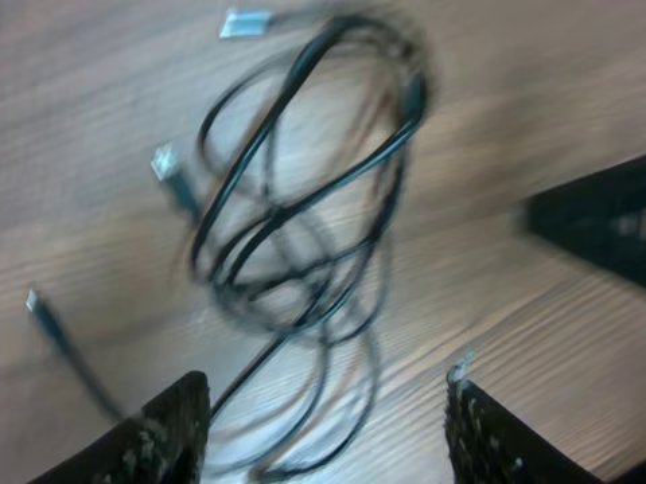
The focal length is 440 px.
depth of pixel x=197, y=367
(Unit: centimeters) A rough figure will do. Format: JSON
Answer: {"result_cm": 29}
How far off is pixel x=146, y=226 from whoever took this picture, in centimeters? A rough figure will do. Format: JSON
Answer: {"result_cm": 28}
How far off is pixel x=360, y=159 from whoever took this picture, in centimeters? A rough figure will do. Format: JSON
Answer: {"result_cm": 31}
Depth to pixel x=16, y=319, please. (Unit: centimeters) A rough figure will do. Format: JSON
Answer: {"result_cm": 26}
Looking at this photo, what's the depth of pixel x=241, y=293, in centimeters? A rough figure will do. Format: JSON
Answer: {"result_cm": 30}
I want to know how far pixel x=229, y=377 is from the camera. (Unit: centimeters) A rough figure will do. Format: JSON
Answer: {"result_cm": 30}
